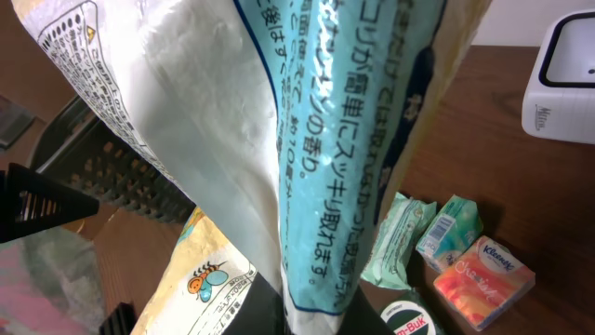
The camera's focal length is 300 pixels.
Estimate the orange tissue pack's real width, not how big it looks in the image.
7.3 cm.

What's the z-distance of the orange tissue pack from the camera?
27.9 cm.

